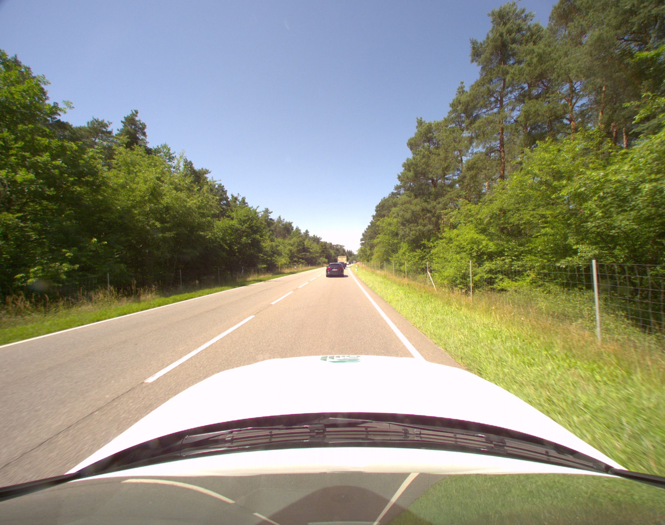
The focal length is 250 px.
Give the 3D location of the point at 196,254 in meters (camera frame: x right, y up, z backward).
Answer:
(-10.25, 0.45, -18.19)

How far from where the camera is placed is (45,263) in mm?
10074

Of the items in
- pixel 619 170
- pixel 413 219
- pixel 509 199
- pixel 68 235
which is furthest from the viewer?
pixel 413 219

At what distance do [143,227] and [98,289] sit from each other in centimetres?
561

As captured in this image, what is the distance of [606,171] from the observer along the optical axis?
249 inches

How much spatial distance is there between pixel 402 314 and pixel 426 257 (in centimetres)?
2425

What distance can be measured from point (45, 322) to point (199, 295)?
5.44m

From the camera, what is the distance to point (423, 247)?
107 feet

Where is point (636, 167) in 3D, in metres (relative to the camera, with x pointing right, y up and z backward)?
(7.28, 2.24, -6.06)

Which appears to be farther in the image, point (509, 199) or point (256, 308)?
point (509, 199)

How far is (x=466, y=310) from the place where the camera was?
7367 mm

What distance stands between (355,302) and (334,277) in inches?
599

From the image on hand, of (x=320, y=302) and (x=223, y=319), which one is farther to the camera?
(x=320, y=302)

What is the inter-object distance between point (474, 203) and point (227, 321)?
20.8m

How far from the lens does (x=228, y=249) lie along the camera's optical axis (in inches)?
1126

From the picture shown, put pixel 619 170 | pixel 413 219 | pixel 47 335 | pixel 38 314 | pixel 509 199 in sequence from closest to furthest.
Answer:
pixel 47 335 < pixel 619 170 < pixel 38 314 < pixel 509 199 < pixel 413 219

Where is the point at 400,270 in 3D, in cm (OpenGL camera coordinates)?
(807, -118, -3177)

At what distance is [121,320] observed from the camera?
7061 millimetres

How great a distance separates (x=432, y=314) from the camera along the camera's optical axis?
6.42 meters

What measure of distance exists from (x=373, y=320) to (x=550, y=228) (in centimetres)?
1154

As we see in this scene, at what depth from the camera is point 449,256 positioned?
19290 mm

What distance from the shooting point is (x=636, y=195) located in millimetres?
4832
